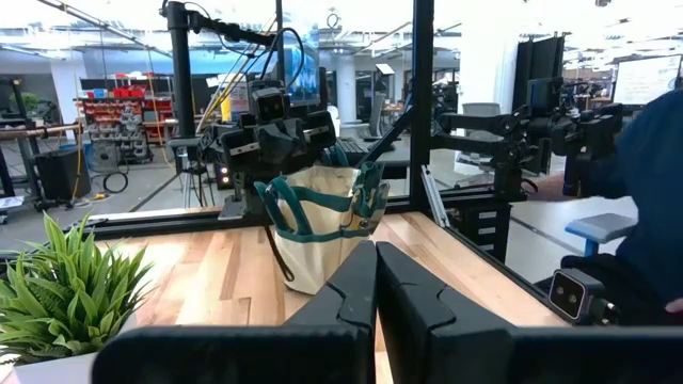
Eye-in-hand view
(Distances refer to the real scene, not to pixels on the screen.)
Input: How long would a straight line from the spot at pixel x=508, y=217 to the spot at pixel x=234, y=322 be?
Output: 744 mm.
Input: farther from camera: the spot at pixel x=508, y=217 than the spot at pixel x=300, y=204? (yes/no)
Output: Yes.
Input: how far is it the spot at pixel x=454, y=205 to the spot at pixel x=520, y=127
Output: 235 mm.
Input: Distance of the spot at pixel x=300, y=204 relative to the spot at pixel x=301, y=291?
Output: 153 mm.
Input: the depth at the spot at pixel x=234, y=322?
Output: 445 mm.
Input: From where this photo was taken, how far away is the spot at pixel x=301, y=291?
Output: 508 mm.
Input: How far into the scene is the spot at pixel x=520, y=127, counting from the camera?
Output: 788 mm.
